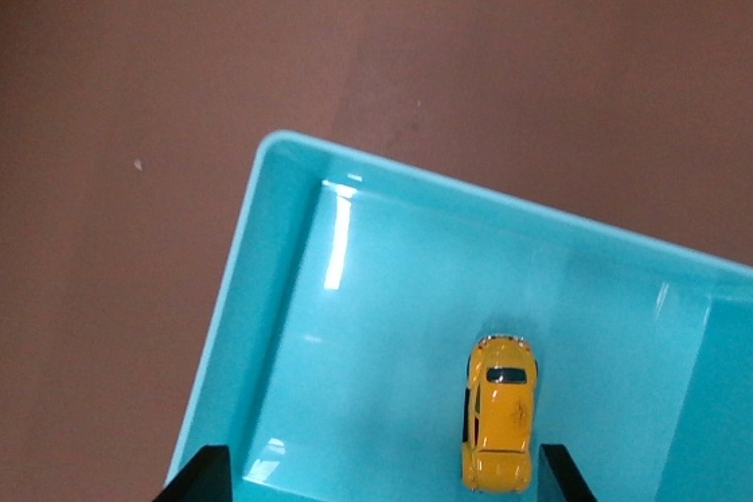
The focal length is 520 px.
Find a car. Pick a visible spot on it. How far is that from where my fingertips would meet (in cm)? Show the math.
Where the fingertips would meet: at (386, 456), depth: about 16.4 cm
Car: at (500, 415), depth: about 32.0 cm
Ahead = object depth - fingertip depth = 32.0 - 16.4 = 15.6 cm
Right of the fingertips: about 6.0 cm
Down from the fingertips: about 3.4 cm
Total distance = sqrt(ahead^2 + right^2 + down^2) = sqrt(15.6^2 + 6.0^2 + 3.4^2) = 17.1 cm
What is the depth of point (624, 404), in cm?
36.7
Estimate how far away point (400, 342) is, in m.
0.362
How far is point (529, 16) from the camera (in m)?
0.363
